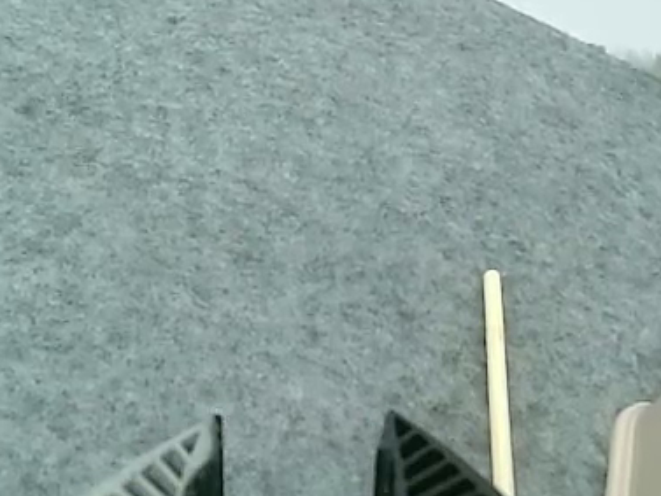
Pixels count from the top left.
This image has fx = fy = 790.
Operator: Between the loose chopstick located at column 498, row 382 and the surface at column 228, row 375, how far is it?
Robot: 8.6 centimeters.
Operator: What's the 3D distance the surface at column 353, row 205 to the surface at column 188, row 467?
Robot: 18.1 centimeters.
Operator: Camera-wise, the surface at column 493, row 53 or the loose chopstick located at column 498, row 382, which is closer?
Robot: The loose chopstick located at column 498, row 382.
Operator: Estimate the camera's range to the surface at column 188, row 467.
Robot: 11.3 centimeters.
Operator: Estimate the true distance between the surface at column 493, row 53 and the surface at column 2, row 63.
Robot: 21.2 centimeters.
Operator: Determine whether the surface at column 228, row 375 or the surface at column 2, row 63 is closer to the camera.
Robot: The surface at column 228, row 375.
Operator: How far is it from the surface at column 625, row 382 over to the surface at column 660, row 372?
Robot: 1.7 centimeters.
Operator: Looking at this photo, what's the depth of the surface at column 353, row 205?
Robot: 28.5 centimeters.
